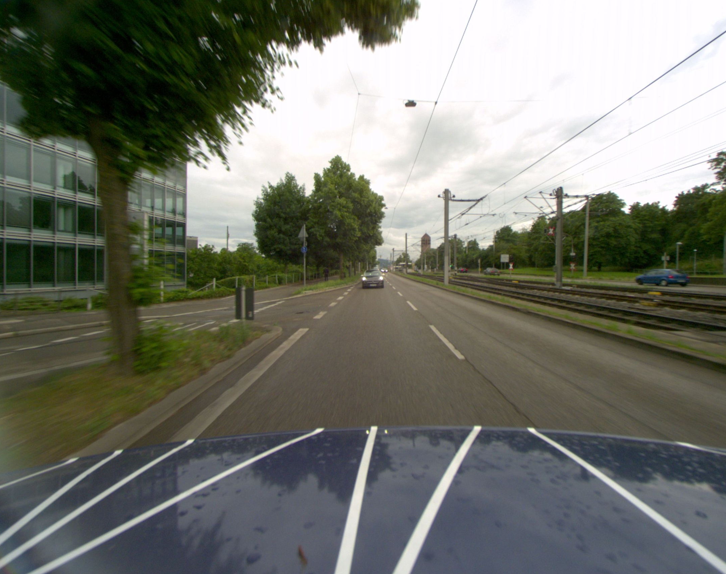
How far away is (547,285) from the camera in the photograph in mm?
26550

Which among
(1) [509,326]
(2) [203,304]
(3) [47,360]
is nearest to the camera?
(3) [47,360]

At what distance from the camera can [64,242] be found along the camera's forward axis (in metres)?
25.3

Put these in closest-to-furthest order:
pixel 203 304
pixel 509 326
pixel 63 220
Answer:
pixel 509 326
pixel 203 304
pixel 63 220

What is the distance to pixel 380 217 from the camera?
110 feet

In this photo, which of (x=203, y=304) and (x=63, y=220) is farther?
(x=63, y=220)

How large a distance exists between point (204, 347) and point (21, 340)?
6.39 m

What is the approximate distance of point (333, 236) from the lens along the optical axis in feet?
112

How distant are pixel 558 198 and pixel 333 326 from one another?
23.4m

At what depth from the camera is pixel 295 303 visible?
15205mm

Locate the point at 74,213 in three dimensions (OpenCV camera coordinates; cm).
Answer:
(-2376, -611, 2593)

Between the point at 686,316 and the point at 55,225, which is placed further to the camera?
the point at 55,225

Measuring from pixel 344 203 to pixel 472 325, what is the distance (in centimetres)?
2340

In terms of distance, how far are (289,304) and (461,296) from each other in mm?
9196

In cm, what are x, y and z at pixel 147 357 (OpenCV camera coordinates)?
(-284, 92, 420)

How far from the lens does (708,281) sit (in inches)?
926

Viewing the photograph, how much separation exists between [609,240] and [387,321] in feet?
201

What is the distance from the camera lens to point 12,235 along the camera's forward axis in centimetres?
2218

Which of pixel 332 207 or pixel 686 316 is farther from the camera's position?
pixel 332 207

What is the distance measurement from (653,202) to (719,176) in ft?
130

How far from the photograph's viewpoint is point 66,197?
25132 millimetres

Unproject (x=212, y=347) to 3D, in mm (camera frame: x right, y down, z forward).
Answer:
(-2916, 1157, 6113)

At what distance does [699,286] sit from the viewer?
23.6 m
